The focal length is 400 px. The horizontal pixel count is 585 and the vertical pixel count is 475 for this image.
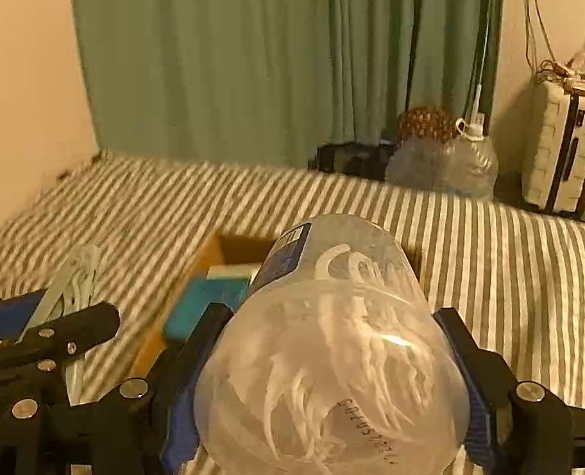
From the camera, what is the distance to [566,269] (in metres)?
0.40

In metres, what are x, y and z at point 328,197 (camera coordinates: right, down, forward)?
(0.054, -0.061, 0.599)

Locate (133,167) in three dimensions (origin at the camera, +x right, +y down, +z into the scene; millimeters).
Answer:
(-330, -138, 760)

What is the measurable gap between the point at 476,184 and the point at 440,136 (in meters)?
0.62

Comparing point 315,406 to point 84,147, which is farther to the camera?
point 84,147

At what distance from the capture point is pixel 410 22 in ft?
6.02

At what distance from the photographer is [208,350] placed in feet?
0.31

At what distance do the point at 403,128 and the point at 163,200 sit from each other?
5.657 ft

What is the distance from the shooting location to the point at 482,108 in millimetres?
1884

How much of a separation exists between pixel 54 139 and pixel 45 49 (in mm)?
186

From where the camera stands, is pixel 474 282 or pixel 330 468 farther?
pixel 474 282

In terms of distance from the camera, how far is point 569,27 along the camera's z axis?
1387mm

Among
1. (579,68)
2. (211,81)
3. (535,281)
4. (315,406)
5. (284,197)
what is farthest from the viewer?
(579,68)

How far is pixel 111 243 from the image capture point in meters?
0.58

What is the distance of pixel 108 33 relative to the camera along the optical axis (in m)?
0.78

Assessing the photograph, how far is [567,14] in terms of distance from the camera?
1356mm

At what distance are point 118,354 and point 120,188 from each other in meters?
0.39

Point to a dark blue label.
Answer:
(285,256)
